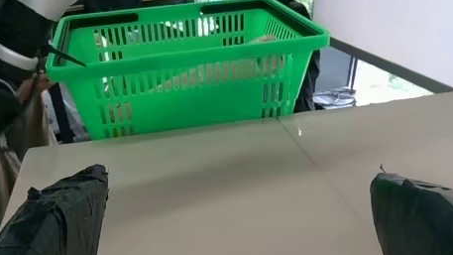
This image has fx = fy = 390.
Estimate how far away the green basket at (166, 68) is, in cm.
55.1
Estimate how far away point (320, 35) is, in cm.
55.7
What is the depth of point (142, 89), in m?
0.557
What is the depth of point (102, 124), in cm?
57.3
